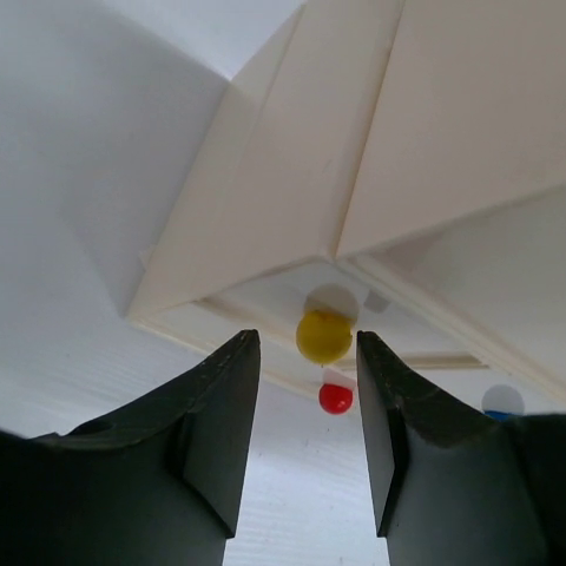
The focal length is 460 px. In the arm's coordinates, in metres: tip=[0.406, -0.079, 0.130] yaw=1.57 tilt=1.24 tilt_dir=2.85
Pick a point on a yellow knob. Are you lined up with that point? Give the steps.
Yellow knob: at (324, 336)
Where the gripper would land if lowered straight down: (304, 339)
Offset right in the image ≈ 0.005 m
Offset up in the image ≈ 0.001 m
Image right, in the arm's axes = (cos(yaw), sin(yaw)) = (cos(1.57), sin(1.57)) = (0.001, 1.000)
Image up, in the arm's axes = (-sin(yaw), cos(yaw)) = (-1.000, 0.001)
Move = offset right * image right + offset up * image up = 0.005 * (0.001, 1.000) + 0.001 * (-1.000, 0.001) = (-0.001, 0.005) m
New position = tip + move = (0.406, -0.079) + (-0.001, 0.005) = (0.405, -0.074) m
Length of the move = sqrt((-0.001)^2 + 0.005^2) = 0.005 m
Lined up (within 0.02 m)? 0.005 < 0.02, so yes
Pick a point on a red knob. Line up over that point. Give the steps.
Red knob: at (336, 399)
Where the gripper would land if lowered straight down: (304, 339)
Offset right in the image ≈ 0.080 m
Offset up in the image ≈ -0.018 m
Image right, in the arm's axes = (cos(yaw), sin(yaw)) = (cos(1.57), sin(1.57)) = (0.001, 1.000)
Image up, in the arm's axes = (-sin(yaw), cos(yaw)) = (-1.000, 0.001)
Move = offset right * image right + offset up * image up = 0.080 * (0.001, 1.000) + (-0.018) * (-1.000, 0.001) = (0.018, 0.080) m
New position = tip + move = (0.406, -0.079) + (0.018, 0.080) = (0.424, 0.001) m
Length of the move = sqrt(0.018^2 + 0.080^2) = 0.082 m
Lined up already (within 0.02 m)? 0.082 >= 0.02, so no
